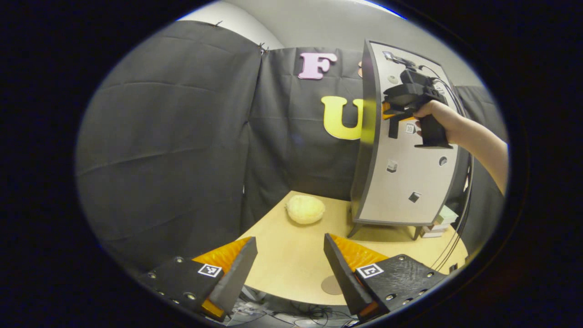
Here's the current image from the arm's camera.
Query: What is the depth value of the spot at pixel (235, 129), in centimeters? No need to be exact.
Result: ~91 cm
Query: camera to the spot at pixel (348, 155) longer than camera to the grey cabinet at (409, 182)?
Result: yes
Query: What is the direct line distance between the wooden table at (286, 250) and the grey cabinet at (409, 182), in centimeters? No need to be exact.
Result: ~54 cm
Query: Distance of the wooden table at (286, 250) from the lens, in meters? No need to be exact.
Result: ~0.47 m
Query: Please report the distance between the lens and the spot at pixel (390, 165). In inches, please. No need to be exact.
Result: ~16 in
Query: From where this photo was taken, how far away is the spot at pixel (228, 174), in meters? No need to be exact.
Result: ~0.93 m
